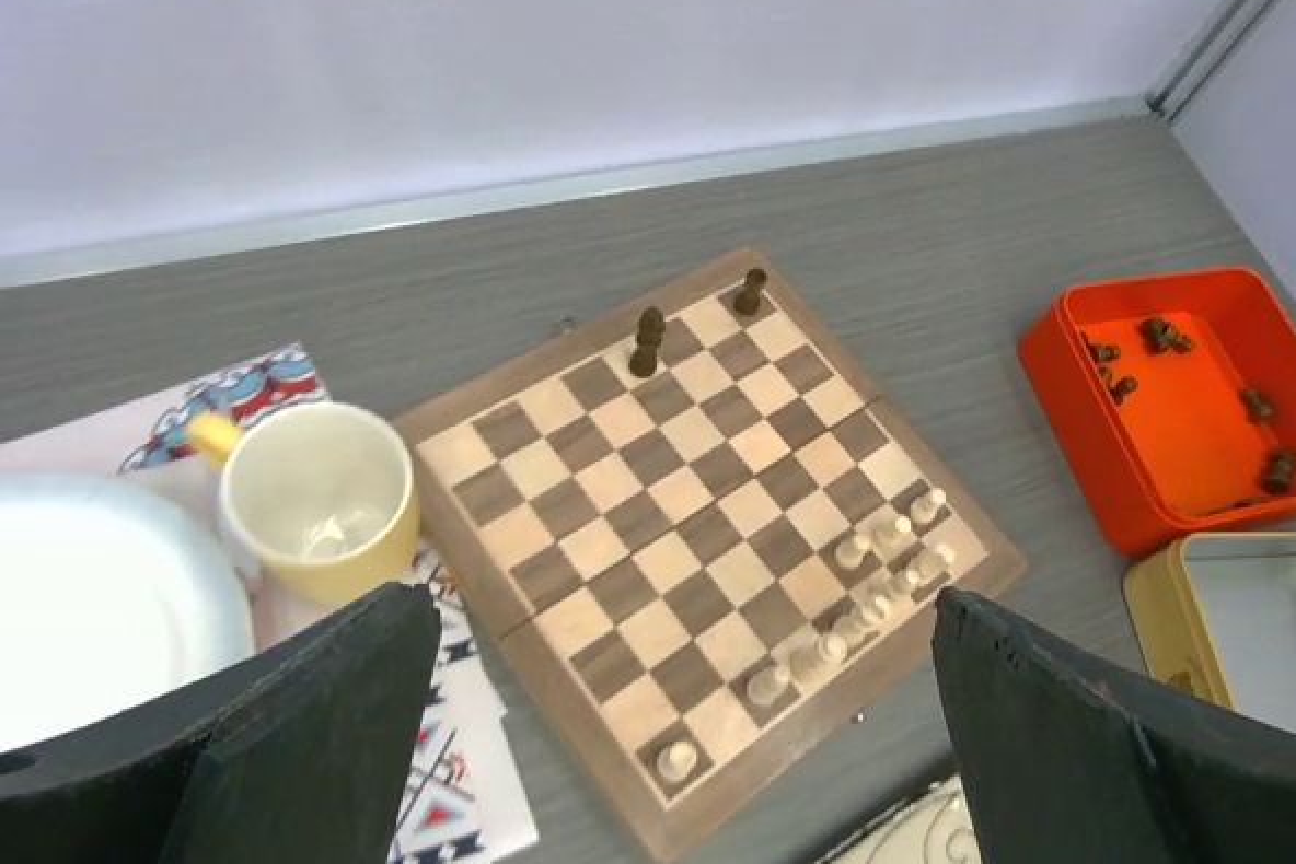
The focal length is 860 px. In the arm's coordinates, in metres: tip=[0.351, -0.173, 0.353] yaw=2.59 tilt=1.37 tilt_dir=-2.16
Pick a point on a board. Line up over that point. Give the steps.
Board: at (640, 534)
Where the gripper would land: (574, 839)
Offset right in the picture ~ 0.026 m
Offset up in the picture ~ 0.159 m
Picture right, in the arm's axes = (cos(yaw), sin(yaw)) = (cos(2.59), sin(2.59)) = (-0.852, 0.524)
Picture up, in the arm's axes = (-sin(yaw), cos(yaw)) = (-0.524, -0.852)
Move = offset right * picture right + offset up * picture up = 0.026 * (-0.852, 0.524) + 0.159 * (-0.524, -0.852) = (-0.105, -0.122) m
Target = tip + move = (0.351, -0.173) + (-0.105, -0.122) = (0.246, -0.295) m
Distance to move = sqrt((-0.105)**2 + (-0.122)**2) = 0.161 m
Lined up to begin with (within 0.02 m)? 0.161 >= 0.02, so no
